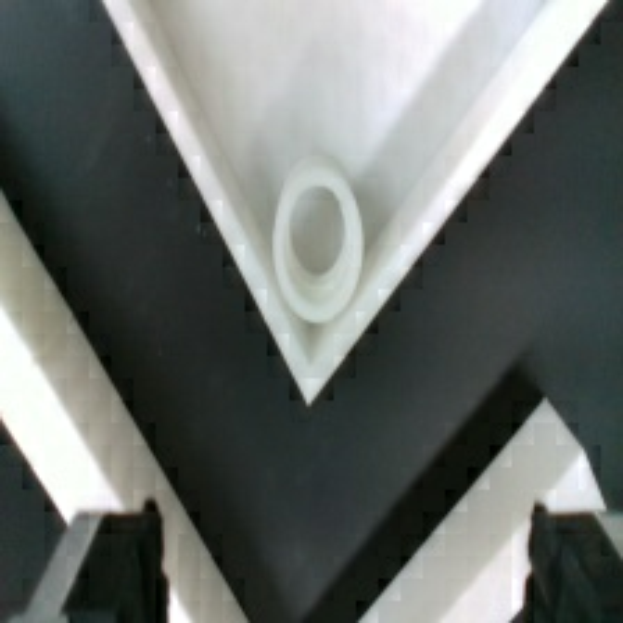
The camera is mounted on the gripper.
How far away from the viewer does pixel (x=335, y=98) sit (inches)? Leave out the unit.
7.0
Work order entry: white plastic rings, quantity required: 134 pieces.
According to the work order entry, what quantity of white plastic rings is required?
134 pieces
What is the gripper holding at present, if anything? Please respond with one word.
Nothing
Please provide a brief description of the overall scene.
A white ring-like part rests in the corner of a white, raised-edge tray or box on a dark surface. Other pale, straight-edged pieces extend across the lower left and lower right of the view. Two dark gripper fingers are visible at the bottom edge of the image.
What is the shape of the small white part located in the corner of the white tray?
A hollow ring or short tube
